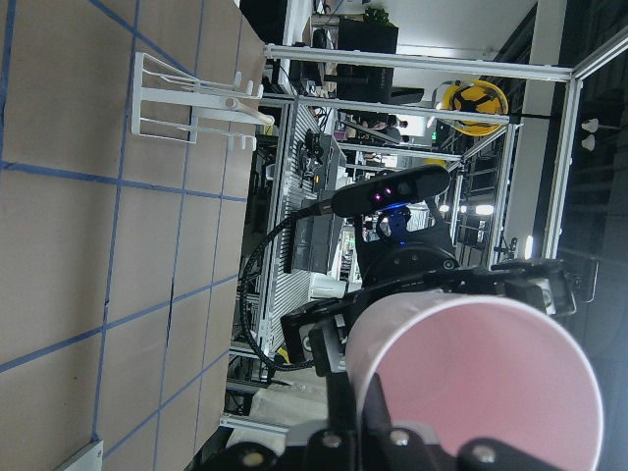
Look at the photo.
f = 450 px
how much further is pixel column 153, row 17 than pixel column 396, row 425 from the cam Roughly 643 mm.
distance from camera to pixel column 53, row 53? I'd estimate 556 mm.
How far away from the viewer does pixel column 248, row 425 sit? 1480 mm.
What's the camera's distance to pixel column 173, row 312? About 1005 mm.
